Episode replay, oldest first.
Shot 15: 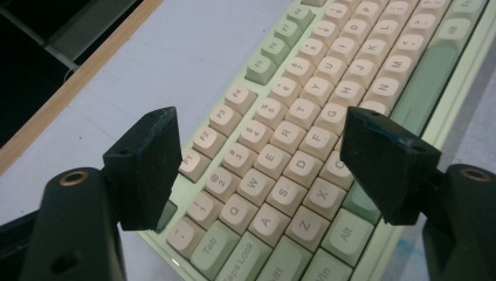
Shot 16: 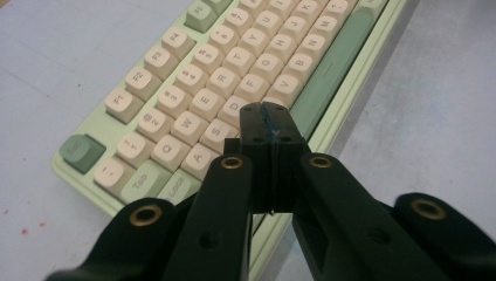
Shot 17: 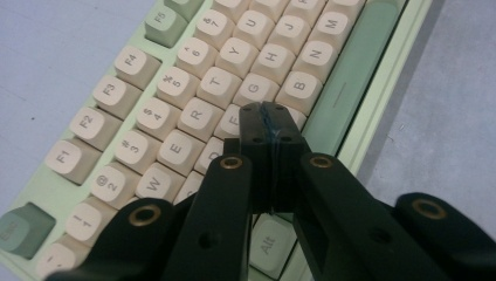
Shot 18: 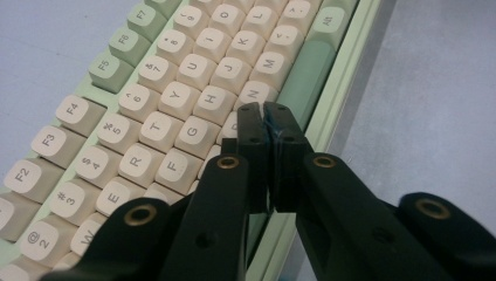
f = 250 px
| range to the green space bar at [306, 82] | 122 millimeters |
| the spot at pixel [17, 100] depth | 196 millimeters |
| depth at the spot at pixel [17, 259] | 108 millimeters |
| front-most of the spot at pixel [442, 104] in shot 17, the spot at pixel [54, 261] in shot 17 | the spot at pixel [54, 261] in shot 17 |
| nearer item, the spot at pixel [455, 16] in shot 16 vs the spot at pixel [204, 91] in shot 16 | the spot at pixel [204, 91] in shot 16 |
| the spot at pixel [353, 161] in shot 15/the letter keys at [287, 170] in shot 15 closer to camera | the spot at pixel [353, 161] in shot 15 |
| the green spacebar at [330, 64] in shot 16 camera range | 159 millimeters |
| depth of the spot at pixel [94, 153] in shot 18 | 120 millimeters |
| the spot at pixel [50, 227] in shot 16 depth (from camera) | 168 millimeters |
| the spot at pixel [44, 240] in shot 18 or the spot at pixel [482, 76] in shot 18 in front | the spot at pixel [44, 240] in shot 18 |
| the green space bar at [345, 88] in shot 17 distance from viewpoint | 115 millimeters |
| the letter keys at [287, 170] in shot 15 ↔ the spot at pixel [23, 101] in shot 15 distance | 1689 millimeters |
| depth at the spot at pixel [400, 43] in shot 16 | 194 millimeters |
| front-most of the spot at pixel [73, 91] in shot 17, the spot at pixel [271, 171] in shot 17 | the spot at pixel [271, 171] in shot 17 |
